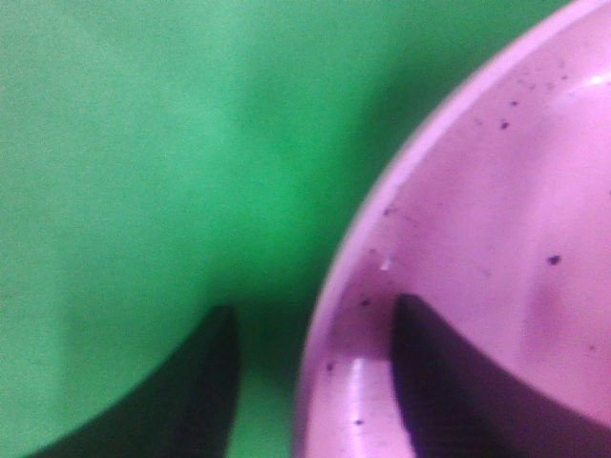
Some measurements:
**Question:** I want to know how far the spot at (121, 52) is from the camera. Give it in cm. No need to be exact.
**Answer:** That's 10 cm.

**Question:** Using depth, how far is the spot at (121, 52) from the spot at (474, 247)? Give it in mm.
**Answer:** Estimated: 99 mm.

